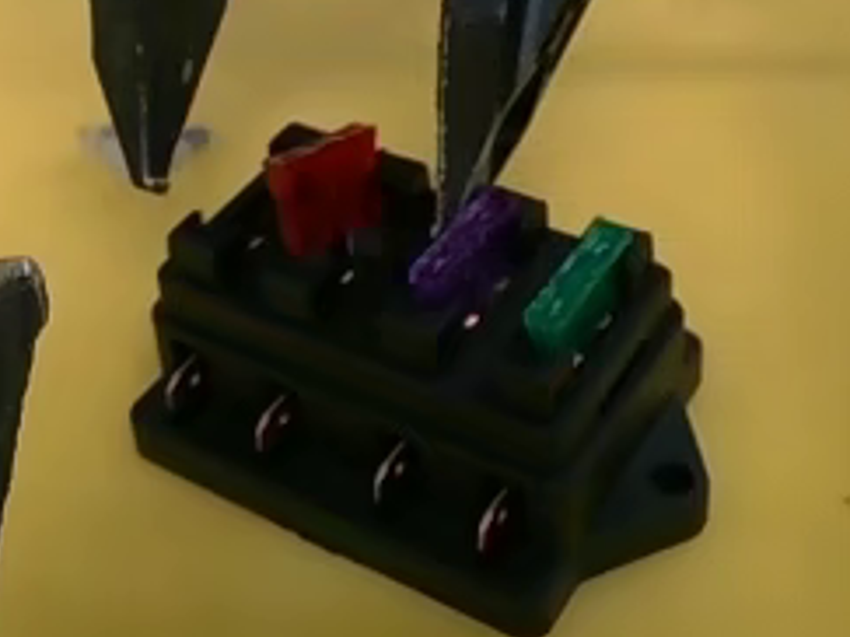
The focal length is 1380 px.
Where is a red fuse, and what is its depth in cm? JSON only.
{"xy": [323, 183], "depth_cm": 17.9}
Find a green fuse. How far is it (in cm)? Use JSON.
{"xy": [578, 295], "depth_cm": 16.5}
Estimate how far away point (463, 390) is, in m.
0.165
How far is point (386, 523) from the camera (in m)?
0.172
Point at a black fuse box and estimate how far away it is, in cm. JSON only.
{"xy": [407, 435], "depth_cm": 17.0}
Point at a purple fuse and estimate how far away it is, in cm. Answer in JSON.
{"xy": [463, 260], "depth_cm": 17.2}
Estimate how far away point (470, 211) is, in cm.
17.8
